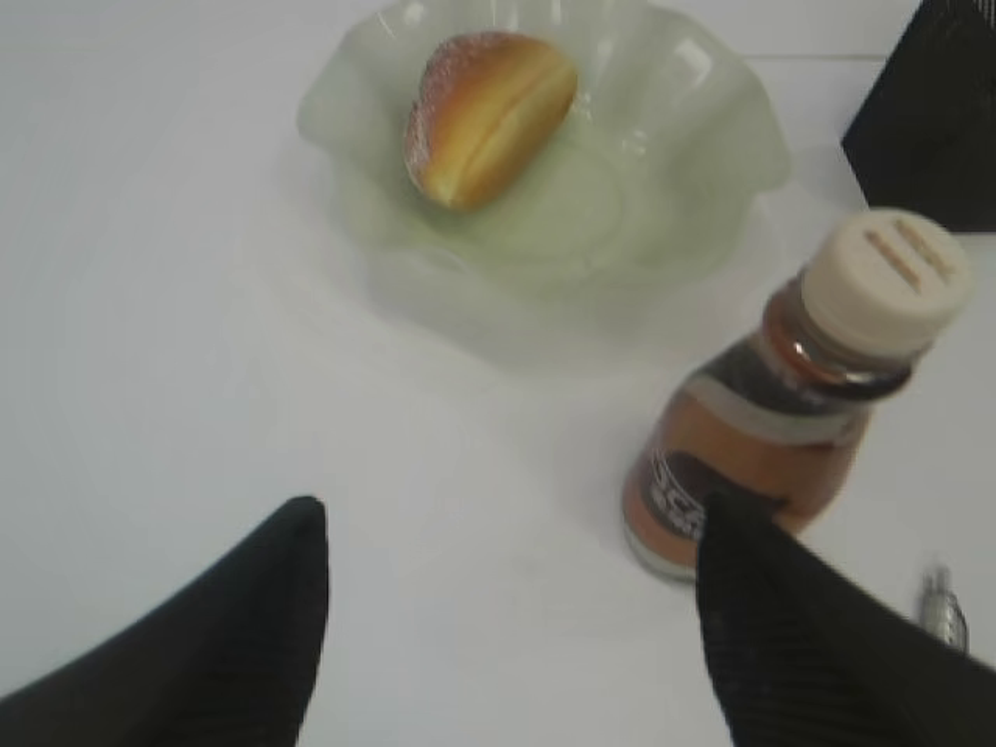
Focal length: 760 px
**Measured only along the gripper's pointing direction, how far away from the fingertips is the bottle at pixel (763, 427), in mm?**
82

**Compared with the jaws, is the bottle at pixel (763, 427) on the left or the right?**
right

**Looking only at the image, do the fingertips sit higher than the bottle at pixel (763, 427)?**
no

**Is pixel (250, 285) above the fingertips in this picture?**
yes

